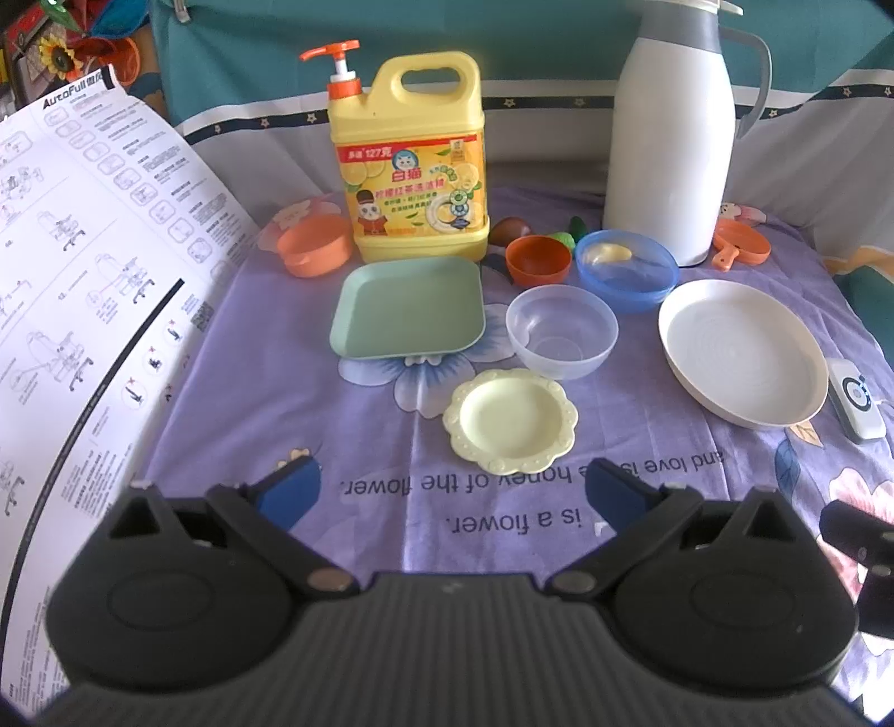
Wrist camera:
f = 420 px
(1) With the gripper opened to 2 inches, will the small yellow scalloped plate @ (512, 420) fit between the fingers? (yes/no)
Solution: no
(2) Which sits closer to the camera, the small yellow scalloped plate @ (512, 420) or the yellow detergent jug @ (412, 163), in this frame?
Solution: small yellow scalloped plate
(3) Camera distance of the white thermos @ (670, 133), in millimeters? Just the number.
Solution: 333
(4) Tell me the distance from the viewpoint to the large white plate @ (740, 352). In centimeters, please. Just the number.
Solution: 33.1
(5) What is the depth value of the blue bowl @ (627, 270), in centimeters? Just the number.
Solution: 41.8
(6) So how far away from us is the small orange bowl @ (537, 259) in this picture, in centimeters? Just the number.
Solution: 41.7
